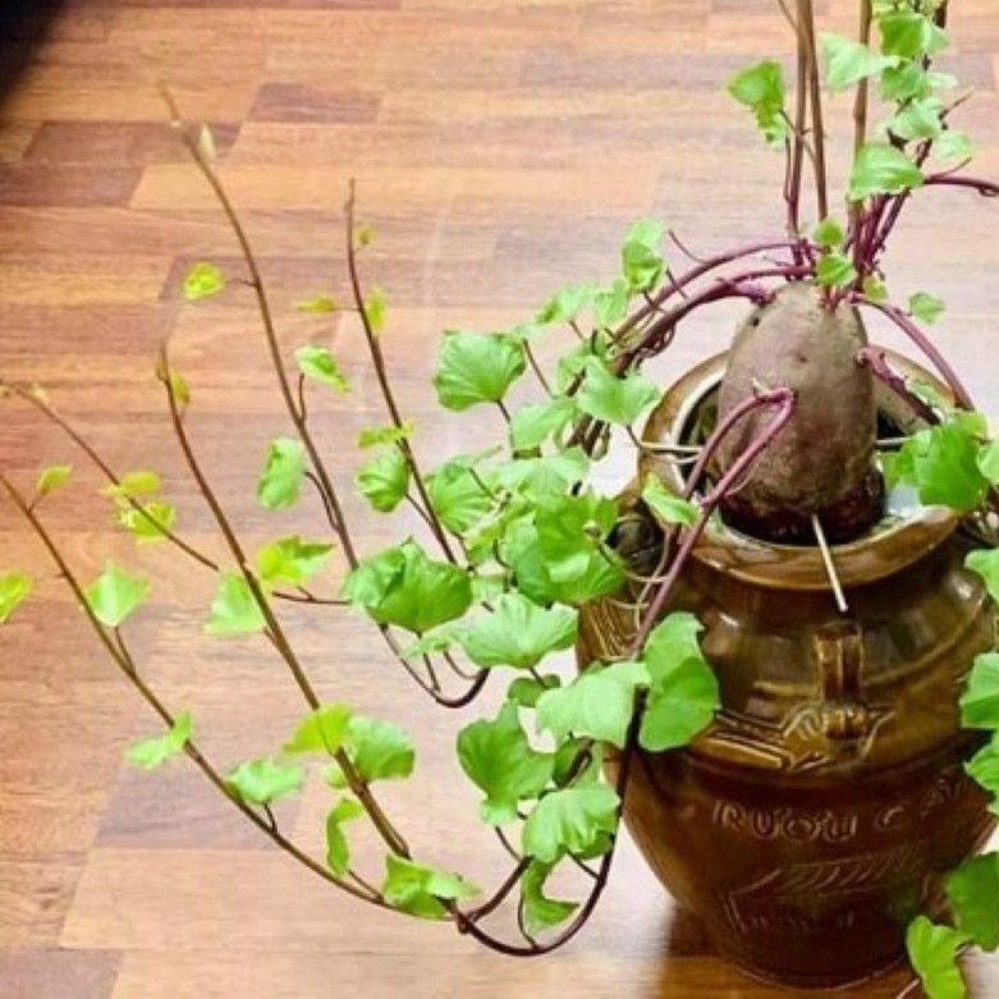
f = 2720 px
Prompt: Work out which of the surface at (981,32) and the brown glazed ceramic jar is closer to the camera.
Response: The brown glazed ceramic jar.

Prompt: Depth estimate for the jar mouth opening, please.
Response: About 130 centimeters.

Prompt: Determine whether the surface at (841,429) is positioned farther from the camera than the surface at (35,118). True or false?
Response: False.

Prompt: Measure how far the jar mouth opening at (802,558) and the brown glazed ceramic jar at (816,731) are from each other.
Response: About 8 centimeters.

Prompt: Camera distance of the surface at (617,97)?
Response: About 227 centimeters.

